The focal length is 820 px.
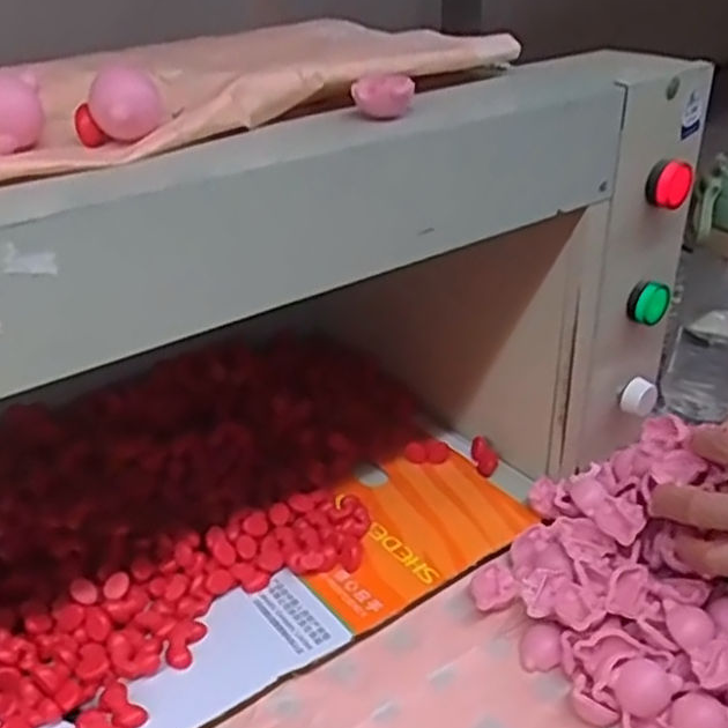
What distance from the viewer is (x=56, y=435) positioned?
0.589m

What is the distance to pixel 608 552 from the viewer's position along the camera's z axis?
476mm

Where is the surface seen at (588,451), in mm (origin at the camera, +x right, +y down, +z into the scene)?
(159, 62, 573)

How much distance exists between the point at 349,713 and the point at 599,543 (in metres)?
0.177

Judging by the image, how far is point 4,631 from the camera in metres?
0.434

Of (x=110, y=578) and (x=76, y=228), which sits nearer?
(x=76, y=228)

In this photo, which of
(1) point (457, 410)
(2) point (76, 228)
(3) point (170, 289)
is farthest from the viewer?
(1) point (457, 410)

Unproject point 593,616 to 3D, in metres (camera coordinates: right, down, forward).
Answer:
(0.125, 0.137, 0.434)

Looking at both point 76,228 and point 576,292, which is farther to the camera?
point 576,292

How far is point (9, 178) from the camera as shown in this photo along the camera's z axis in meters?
0.317

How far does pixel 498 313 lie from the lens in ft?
1.816

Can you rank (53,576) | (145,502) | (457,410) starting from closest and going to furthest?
(53,576) < (145,502) < (457,410)

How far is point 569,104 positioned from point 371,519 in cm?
27.9

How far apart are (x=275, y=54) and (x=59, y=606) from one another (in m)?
0.337

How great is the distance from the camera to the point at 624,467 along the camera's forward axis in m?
0.530

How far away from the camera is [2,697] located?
0.414 m

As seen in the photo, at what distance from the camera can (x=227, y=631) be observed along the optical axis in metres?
0.462

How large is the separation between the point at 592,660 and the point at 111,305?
11.90 inches

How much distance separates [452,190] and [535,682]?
0.281 meters

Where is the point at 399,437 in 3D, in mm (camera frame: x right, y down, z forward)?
(27, 57, 631)

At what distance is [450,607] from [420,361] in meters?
0.202

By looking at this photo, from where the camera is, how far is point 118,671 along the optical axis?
43.1 cm

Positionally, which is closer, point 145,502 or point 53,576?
point 53,576
